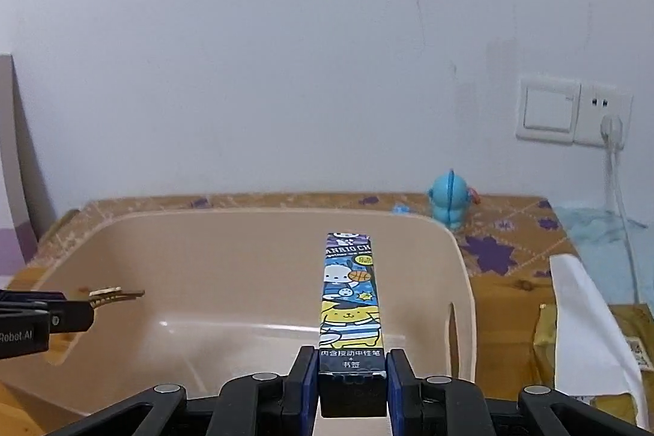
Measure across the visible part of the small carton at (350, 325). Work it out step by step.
Physical size ≈ 1.9 cm
Edge pixels: (320, 325), (381, 325)
Size in pixels = 381 - 320 = 61 px
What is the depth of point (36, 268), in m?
0.505
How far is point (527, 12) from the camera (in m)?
0.479
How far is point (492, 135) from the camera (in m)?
0.577
